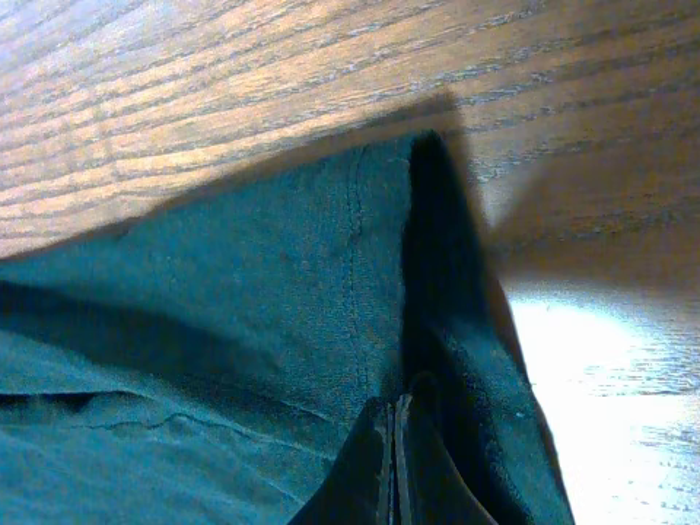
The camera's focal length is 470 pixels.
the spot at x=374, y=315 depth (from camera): 12 centimetres
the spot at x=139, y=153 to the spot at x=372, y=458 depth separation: 9 centimetres
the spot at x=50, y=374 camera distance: 20 centimetres
